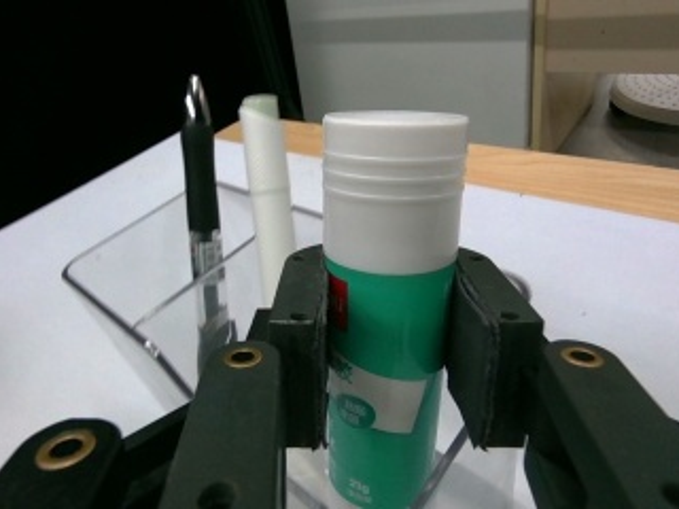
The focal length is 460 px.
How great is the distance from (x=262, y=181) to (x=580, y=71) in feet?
4.405

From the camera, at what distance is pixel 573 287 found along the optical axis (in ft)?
0.757

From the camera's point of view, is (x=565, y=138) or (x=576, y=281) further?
(x=565, y=138)

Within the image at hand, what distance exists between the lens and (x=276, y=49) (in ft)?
4.611

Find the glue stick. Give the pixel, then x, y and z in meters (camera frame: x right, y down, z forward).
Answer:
(393, 276), at (0.010, 0.004, 0.083)

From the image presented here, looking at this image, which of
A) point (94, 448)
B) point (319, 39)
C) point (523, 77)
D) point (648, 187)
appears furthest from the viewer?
point (319, 39)

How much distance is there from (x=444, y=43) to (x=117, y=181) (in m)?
1.150

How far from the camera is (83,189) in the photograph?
466 mm

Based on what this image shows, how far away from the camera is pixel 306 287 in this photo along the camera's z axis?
8.6 cm

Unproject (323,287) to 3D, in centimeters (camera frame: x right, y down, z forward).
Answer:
(-0.3, 0.6, 8.8)

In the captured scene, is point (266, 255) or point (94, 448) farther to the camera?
point (266, 255)

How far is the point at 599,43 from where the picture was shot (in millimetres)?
1145

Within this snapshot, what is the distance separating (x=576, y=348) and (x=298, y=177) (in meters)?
0.336

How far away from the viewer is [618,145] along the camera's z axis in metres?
1.489

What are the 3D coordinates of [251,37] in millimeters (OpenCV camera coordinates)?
(-257, -636, 1343)

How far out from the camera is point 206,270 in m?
0.166

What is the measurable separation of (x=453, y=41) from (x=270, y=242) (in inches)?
54.01

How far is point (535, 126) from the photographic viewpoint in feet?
4.410
